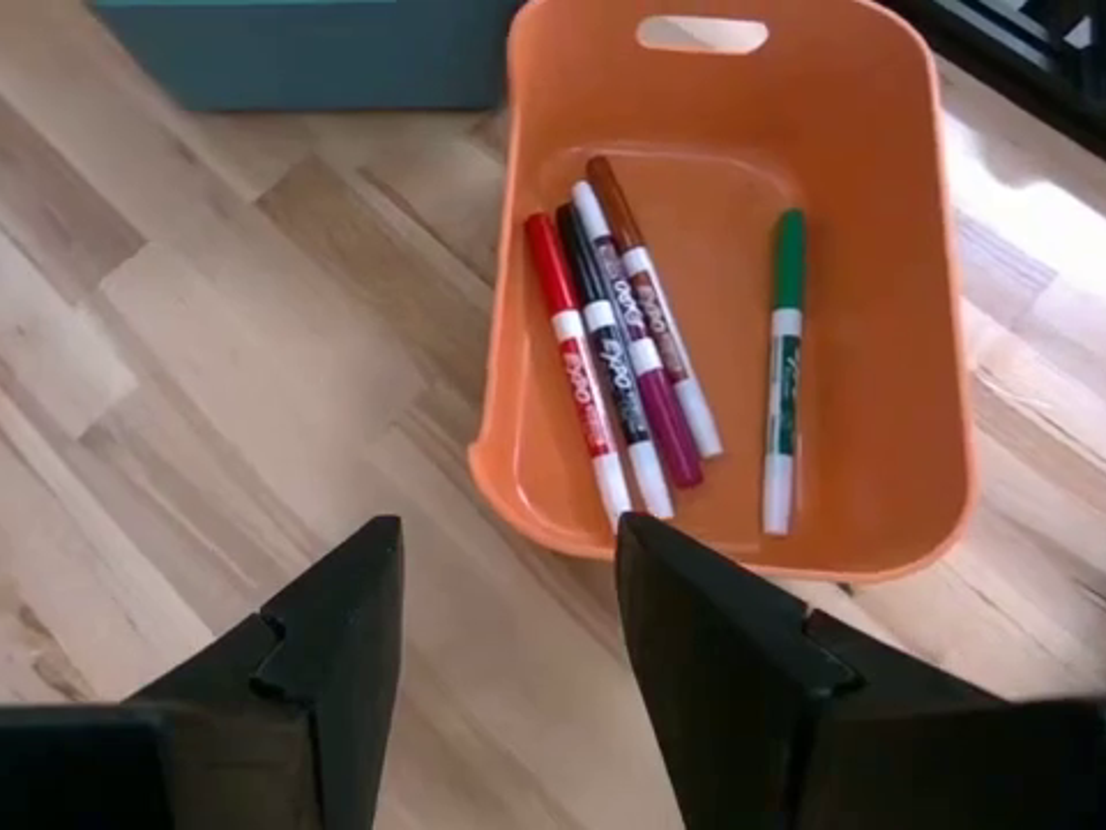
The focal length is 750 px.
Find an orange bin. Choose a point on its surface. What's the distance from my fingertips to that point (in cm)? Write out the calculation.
Where the fingertips would meet: pixel (519, 543), depth ≈ 10.9 cm
Orange bin: pixel (736, 499), depth ≈ 28.1 cm
Ahead = object depth − fingertip depth = 28.1 − 10.9 = 17.2 cm
Right of the fingertips ≈ 9.8 cm
Down from the fingertips ≈ 1.3 cm
Distance = √(ahead² + right² + down²) = √(17.2² + 9.8² + 1.3²) = 19.8 cm
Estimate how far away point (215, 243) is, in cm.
32.7
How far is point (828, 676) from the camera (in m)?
0.061
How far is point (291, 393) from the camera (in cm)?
30.6
